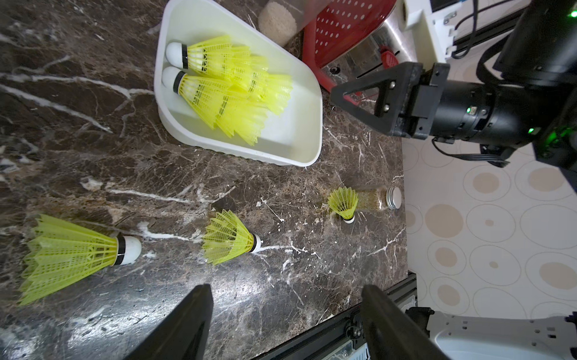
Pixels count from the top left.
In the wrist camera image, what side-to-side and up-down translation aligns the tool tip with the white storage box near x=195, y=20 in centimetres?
10.9 cm to the left, 14.0 cm up
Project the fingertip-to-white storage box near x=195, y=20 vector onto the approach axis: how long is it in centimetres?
23.9 cm
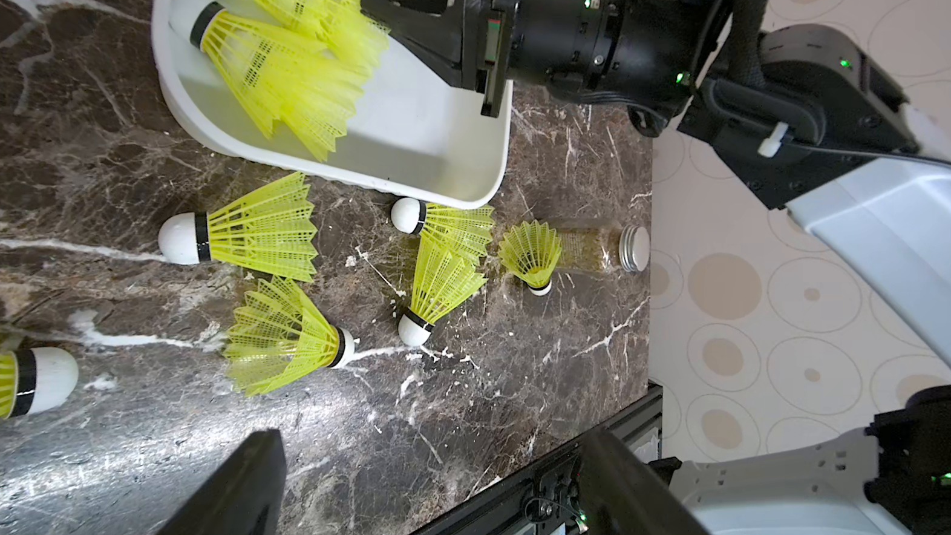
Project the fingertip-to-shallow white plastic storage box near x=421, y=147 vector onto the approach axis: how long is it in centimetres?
28.1 cm
